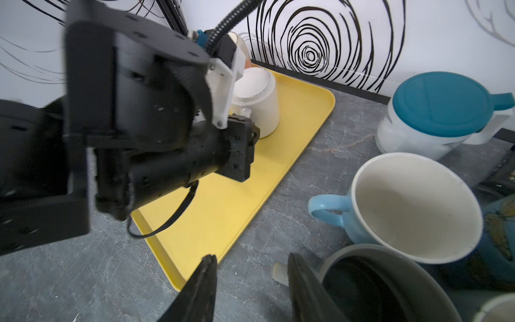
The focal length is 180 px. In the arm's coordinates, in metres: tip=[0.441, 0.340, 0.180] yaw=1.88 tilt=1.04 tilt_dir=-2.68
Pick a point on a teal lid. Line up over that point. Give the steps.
Teal lid: pixel (443, 103)
Where the gripper would land: (271, 269)
Gap right in the picture ≈ 0.196 m
Gap up in the picture ≈ 0.143 m
Picture right, in the arm's axes = (cos(yaw), sin(yaw)) = (cos(1.88), sin(1.88)) = (-0.304, 0.953)
Picture up, in the arm's axes = (-sin(yaw), cos(yaw)) = (-0.953, -0.304)
Move = gap right * picture right + gap up * picture up = 0.196 * (-0.304, 0.953) + 0.143 * (-0.953, -0.304) = (-0.196, 0.143) m
New position = tip + move = (0.441, 0.340) + (-0.196, 0.143) = (0.245, 0.483) m
Length of the move = sqrt((-0.196)^2 + 0.143^2) = 0.243 m
Lined up before the move (within 0.02 m)? 0.243 >= 0.02, so no
